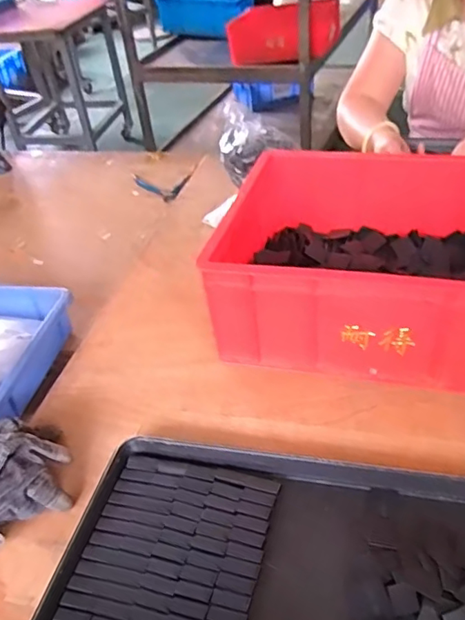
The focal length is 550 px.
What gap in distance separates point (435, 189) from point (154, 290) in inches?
16.70

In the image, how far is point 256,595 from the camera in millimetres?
430

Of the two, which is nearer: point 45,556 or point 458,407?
point 45,556

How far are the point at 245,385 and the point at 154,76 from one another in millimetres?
2392

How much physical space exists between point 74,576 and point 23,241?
727mm

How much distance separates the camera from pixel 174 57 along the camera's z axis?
2.73 m

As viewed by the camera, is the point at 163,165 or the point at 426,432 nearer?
the point at 426,432

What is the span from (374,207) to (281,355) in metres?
0.28

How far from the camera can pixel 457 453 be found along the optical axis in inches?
21.38

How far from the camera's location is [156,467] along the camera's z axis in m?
0.55

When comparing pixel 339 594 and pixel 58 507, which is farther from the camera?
pixel 58 507

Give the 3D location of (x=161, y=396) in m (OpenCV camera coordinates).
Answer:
(-0.086, 0.107, 0.662)

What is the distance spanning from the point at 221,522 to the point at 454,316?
0.31 m

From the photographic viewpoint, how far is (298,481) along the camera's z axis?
1.731ft

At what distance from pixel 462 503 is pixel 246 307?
0.31m

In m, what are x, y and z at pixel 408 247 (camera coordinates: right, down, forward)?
(0.239, -0.081, 0.759)

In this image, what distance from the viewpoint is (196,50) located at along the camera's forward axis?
8.834 ft

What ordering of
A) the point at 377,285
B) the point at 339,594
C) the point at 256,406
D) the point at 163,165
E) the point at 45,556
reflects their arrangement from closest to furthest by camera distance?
the point at 339,594 < the point at 45,556 < the point at 377,285 < the point at 256,406 < the point at 163,165

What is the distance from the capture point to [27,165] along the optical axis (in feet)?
4.36

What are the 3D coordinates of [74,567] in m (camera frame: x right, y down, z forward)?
(-0.143, 0.232, 0.467)

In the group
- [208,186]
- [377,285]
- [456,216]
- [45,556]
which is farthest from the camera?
[208,186]

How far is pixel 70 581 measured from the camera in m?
0.46

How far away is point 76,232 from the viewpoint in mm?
1058
